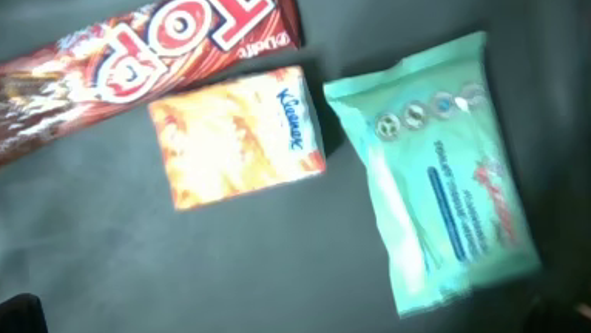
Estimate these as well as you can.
Report the depth value at pixel 429,298. Answer in centimeters.
25.9 centimetres or so.
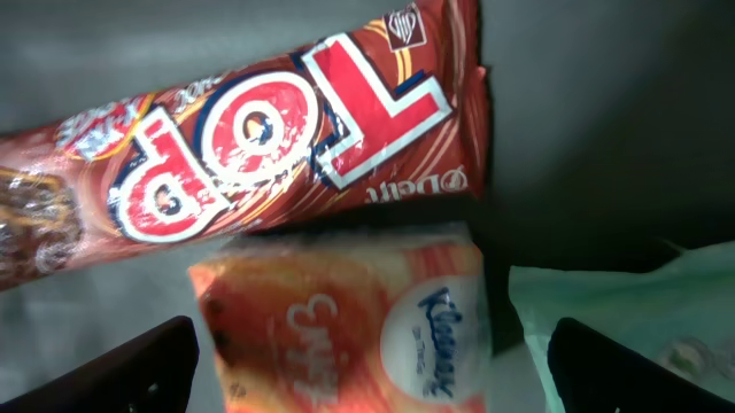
Report the depth value at pixel 194,248. Answer in centimeters.
12.1 centimetres or so.
